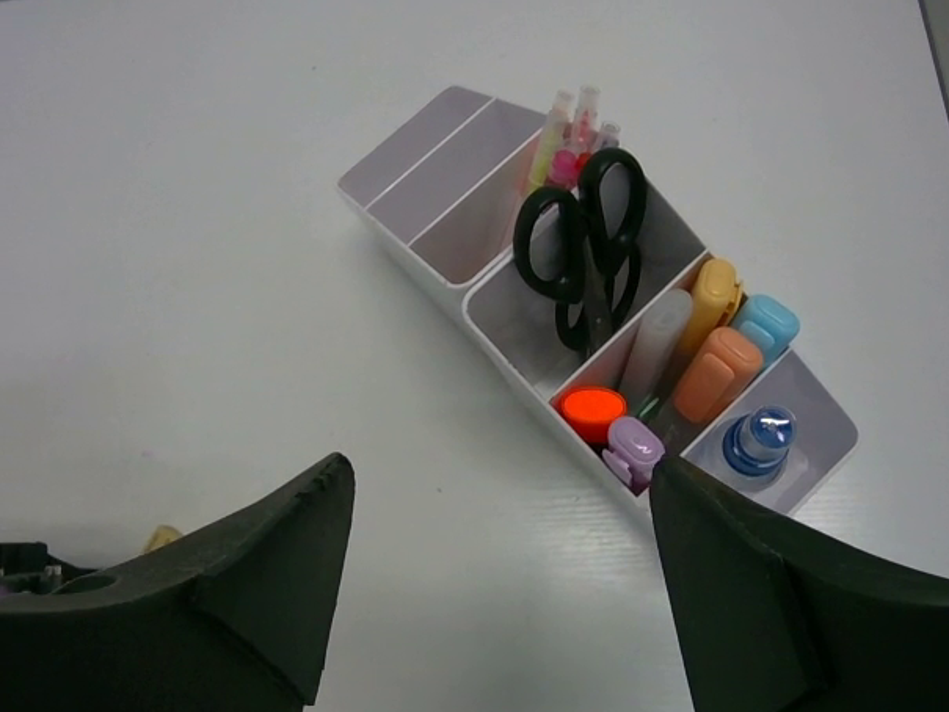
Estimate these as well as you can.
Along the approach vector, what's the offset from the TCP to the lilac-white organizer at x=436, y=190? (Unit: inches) around 8 in
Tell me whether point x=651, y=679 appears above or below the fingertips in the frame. below
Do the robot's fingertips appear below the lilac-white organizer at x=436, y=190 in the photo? yes
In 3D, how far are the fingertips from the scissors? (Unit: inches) around 5 in
